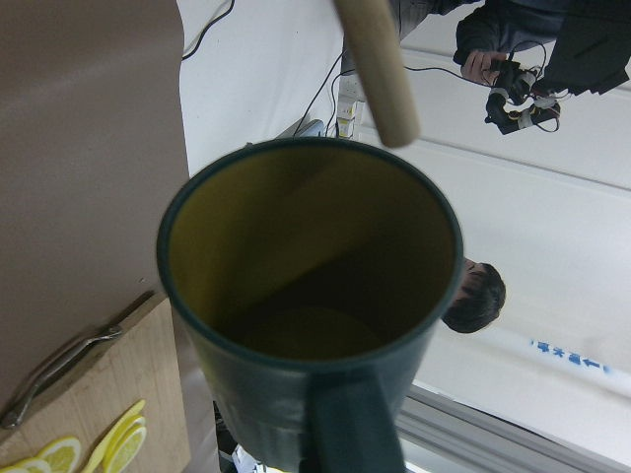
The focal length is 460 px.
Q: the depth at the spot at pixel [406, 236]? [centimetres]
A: 14.4 centimetres
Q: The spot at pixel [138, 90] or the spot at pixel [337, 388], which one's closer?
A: the spot at pixel [337, 388]
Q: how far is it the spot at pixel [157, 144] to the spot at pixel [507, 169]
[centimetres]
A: 223.7 centimetres
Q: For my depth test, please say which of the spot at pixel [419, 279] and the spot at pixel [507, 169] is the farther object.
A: the spot at pixel [507, 169]
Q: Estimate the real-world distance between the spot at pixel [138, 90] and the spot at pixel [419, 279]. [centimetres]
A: 32.4 centimetres
